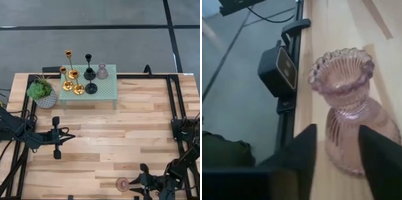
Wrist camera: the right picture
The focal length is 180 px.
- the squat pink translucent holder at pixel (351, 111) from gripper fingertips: 1.5cm
